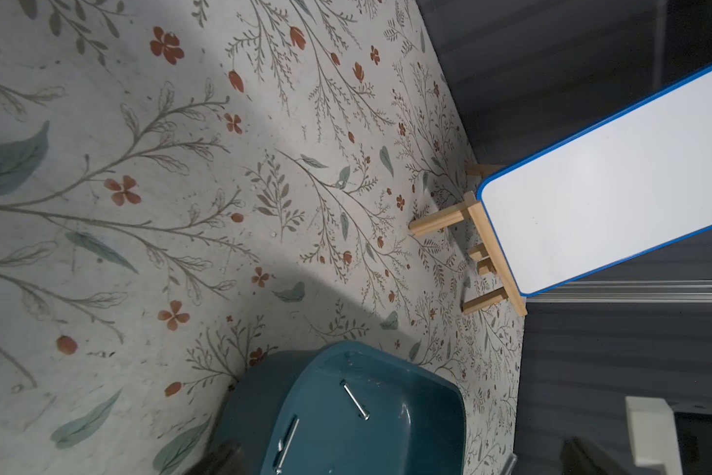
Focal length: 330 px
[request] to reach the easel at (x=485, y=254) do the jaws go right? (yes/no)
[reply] yes
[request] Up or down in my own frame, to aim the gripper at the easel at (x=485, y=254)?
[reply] down
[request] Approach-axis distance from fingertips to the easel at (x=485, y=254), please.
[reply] roughly 309 mm
